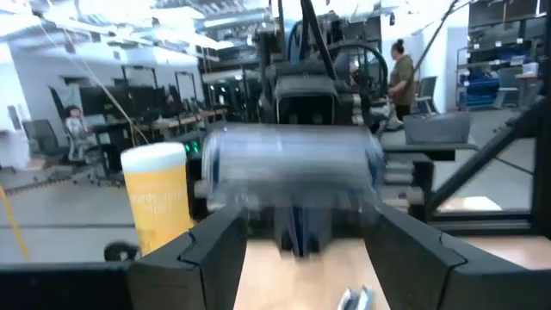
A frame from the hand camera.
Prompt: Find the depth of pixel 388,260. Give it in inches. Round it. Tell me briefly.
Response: The distance from the camera to pixel 388,260 is 3 in.

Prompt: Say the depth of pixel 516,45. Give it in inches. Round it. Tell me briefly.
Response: The estimated depth of pixel 516,45 from the camera is 192 in.

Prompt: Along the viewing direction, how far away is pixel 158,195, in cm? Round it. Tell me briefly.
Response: Pixel 158,195 sits 46 cm from the camera.

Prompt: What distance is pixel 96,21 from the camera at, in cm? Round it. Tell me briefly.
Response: Relative to the camera, pixel 96,21 sits at a depth of 496 cm.

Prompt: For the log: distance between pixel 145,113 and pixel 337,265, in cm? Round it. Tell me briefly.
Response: A string stretched from pixel 145,113 to pixel 337,265 would measure 472 cm.

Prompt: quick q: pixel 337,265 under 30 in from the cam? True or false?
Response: true

